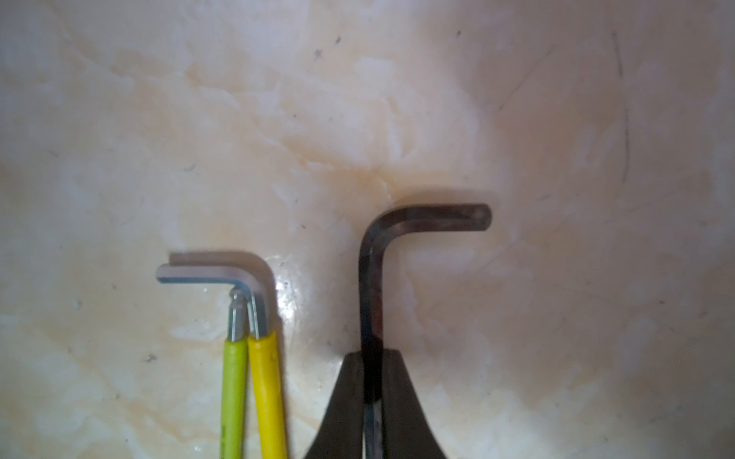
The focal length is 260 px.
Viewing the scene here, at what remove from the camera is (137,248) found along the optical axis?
0.292 feet

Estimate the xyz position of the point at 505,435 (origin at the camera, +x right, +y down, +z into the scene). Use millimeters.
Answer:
(58, 82, 109)

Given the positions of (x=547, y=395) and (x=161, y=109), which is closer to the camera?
(x=161, y=109)

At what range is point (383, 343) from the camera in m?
0.093

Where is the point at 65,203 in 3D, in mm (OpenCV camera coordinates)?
(-101, -7, 86)

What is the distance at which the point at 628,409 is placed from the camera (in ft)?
0.358

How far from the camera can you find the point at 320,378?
100 millimetres

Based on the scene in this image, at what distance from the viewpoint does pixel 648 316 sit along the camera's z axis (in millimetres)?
102

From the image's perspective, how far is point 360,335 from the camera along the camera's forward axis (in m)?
0.098

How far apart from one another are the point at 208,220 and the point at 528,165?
0.112 metres

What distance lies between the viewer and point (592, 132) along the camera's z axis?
0.291ft

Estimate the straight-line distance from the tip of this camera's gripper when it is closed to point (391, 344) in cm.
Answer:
1.1

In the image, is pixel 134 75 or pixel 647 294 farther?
pixel 647 294

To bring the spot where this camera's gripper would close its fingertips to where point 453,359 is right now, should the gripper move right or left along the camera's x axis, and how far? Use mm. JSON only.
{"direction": "right", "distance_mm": 29}

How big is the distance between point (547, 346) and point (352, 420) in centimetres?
8.4

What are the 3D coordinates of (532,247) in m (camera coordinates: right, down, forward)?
(0.061, 0.007, 0.095)

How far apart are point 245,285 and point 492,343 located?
0.095 metres

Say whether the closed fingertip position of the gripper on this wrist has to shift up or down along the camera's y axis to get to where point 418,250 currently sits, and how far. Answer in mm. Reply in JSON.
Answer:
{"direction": "up", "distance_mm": 43}

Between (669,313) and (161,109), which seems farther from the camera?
(669,313)

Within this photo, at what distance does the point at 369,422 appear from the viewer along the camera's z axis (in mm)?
85

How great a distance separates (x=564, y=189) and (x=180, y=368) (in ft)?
0.507

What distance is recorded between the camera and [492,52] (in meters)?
0.083

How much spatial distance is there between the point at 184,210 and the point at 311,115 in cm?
5.3

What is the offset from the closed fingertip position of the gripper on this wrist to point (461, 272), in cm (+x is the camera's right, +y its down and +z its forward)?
(3.0, -3.6, 0.0)

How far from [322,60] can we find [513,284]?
0.099 m
